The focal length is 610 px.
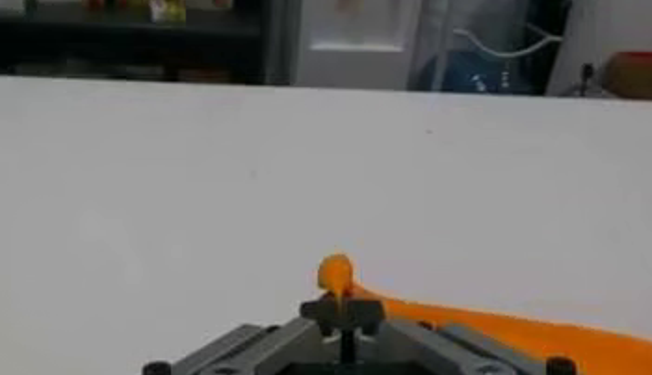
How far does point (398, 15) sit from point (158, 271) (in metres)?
1.323

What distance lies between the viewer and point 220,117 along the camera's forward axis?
42.3 cm

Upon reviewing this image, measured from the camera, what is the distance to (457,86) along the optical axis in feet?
5.692

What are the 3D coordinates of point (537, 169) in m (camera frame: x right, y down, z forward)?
(0.141, -0.012, 0.410)

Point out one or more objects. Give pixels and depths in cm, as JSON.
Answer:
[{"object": "white table", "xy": [47, 223], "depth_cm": 30.9}]

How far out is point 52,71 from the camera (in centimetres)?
165.7

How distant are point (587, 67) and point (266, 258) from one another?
1789 millimetres

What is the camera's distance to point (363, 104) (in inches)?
18.24

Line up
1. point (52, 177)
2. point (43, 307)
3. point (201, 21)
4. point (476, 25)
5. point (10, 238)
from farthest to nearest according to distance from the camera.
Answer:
1. point (476, 25)
2. point (201, 21)
3. point (52, 177)
4. point (10, 238)
5. point (43, 307)

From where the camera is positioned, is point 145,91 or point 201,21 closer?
point 145,91

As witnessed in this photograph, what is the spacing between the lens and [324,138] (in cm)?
41.2

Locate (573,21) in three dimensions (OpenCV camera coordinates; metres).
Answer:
(0.646, -0.435, 1.592)

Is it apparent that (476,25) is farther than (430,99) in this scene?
Yes

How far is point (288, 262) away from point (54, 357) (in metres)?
0.114

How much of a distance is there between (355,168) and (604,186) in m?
0.163

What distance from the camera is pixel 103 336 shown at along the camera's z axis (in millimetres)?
253

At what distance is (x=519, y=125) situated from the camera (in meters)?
0.461

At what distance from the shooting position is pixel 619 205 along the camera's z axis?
38.3cm
